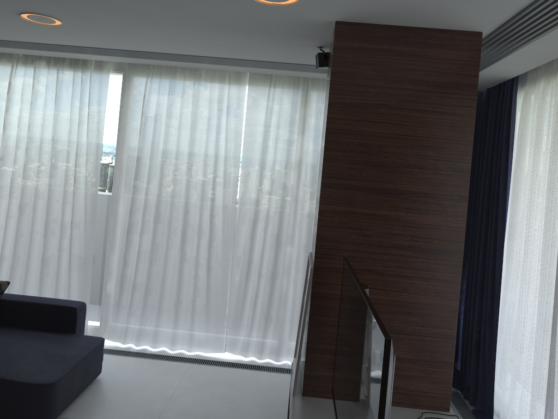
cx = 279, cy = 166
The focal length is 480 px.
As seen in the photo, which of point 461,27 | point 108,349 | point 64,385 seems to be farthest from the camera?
point 108,349

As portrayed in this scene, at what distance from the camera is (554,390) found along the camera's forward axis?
2.89 meters

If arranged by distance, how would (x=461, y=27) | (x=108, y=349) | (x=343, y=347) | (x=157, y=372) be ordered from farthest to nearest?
(x=108, y=349) > (x=157, y=372) > (x=461, y=27) > (x=343, y=347)

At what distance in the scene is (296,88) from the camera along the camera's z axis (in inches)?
169

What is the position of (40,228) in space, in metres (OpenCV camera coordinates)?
(-2.23, 0.58, 4.49)

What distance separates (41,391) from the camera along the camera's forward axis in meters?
2.93

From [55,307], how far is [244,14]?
274cm

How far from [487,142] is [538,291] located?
50.0 inches

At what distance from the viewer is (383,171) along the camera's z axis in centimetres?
261

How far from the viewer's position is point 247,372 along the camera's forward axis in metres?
4.04

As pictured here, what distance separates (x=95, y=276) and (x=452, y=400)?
3301 mm

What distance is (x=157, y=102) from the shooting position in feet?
14.3

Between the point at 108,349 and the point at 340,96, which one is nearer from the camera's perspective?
the point at 340,96

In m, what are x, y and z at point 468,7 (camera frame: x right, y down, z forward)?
(0.89, -0.75, 2.26)

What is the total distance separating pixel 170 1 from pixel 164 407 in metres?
2.68

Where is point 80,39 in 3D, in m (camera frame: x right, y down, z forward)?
(-1.48, -0.95, 3.59)

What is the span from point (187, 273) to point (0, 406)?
174cm

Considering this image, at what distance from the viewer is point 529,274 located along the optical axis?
10.8 ft

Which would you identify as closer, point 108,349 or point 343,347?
point 343,347

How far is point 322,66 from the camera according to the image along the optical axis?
125 inches

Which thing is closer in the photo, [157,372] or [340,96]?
[340,96]

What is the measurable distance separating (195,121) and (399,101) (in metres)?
2.21

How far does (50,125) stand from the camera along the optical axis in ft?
14.8
